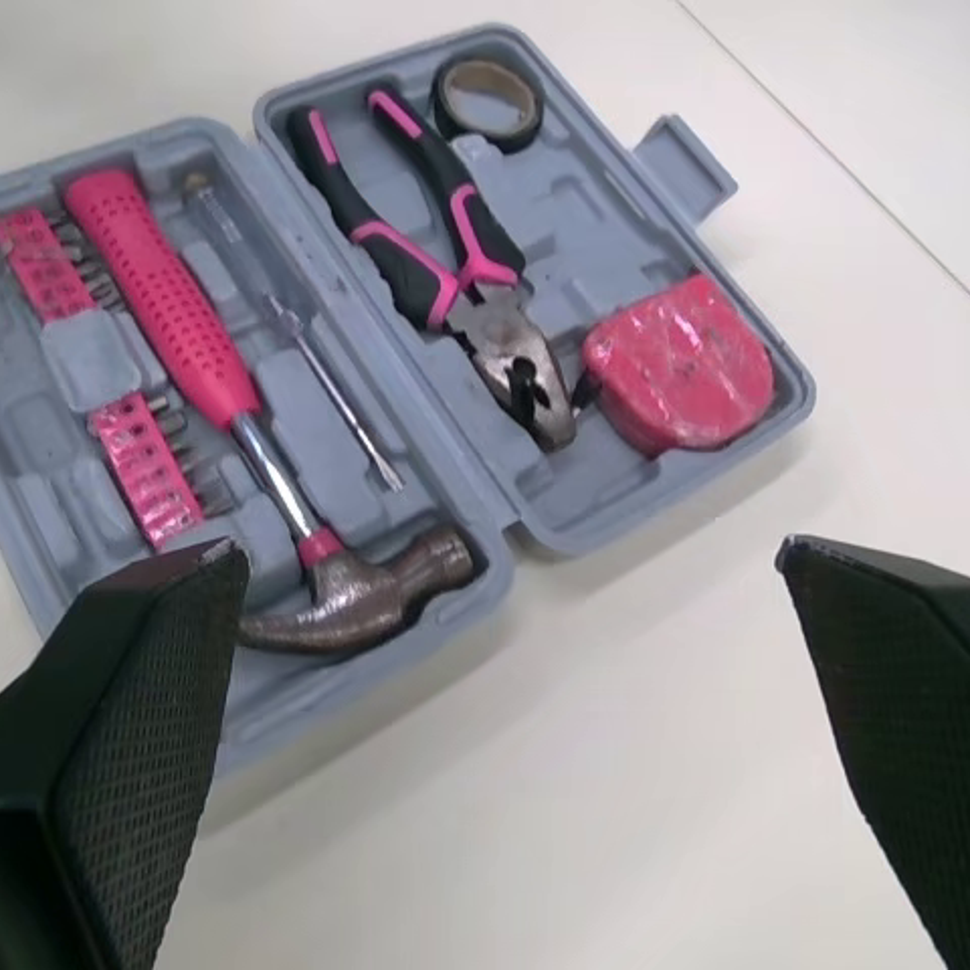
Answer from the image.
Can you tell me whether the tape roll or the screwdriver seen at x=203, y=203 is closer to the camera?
the screwdriver
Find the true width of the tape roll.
43 mm
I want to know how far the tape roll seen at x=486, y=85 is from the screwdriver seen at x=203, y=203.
124 mm
